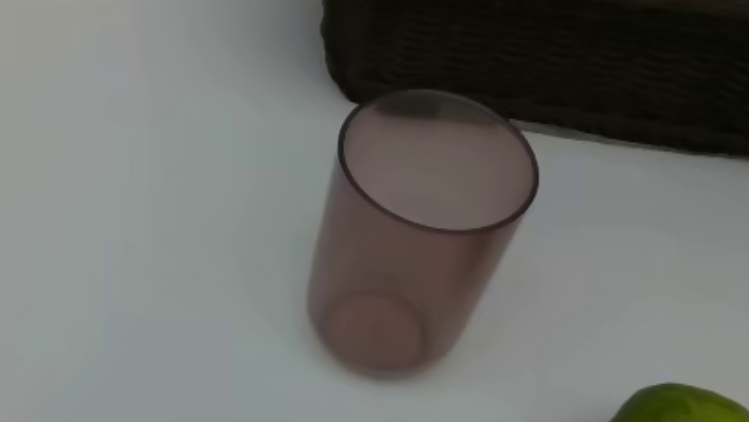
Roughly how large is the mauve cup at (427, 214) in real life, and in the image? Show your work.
Real size ≈ 10.7 cm
Edges: (394, 375), (452, 96)
Size in the image = √((452 − 394)² + (375 − 96)²) = 285 px
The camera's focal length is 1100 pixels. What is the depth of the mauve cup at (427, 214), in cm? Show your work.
Distance = focal length × real size / size in the image = 1100 × 10.7 / 285 = 41.3 cm
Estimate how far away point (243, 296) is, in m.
0.453
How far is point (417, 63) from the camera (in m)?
0.498
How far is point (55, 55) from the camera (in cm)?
52.3
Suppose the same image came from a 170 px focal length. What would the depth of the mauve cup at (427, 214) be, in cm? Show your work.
Distance = focal length × real size / size in the image = 170 × 10.7 / 285 = 6.4 cm
